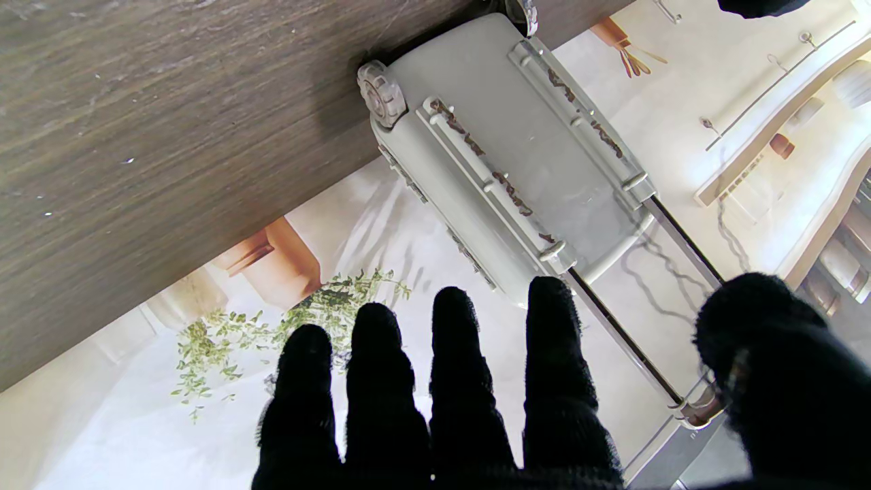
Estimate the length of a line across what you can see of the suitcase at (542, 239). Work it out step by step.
True span ≈ 17.9 cm
Opposite edges: (484, 280), (643, 170)
Span in pixels = √((643 − 484)² + (280 − 170)²) = 193 px
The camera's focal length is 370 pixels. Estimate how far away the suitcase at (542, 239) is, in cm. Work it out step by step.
Depth = focal length × true span / span in pixels = 370 × 17.9 / 193 = 34.3 cm
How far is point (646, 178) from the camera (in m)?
0.343
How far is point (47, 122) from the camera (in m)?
0.199
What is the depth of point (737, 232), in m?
0.628
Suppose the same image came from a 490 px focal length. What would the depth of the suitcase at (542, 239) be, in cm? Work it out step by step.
Depth = focal length × true span / span in pixels = 490 × 17.9 / 193 = 45.4 cm
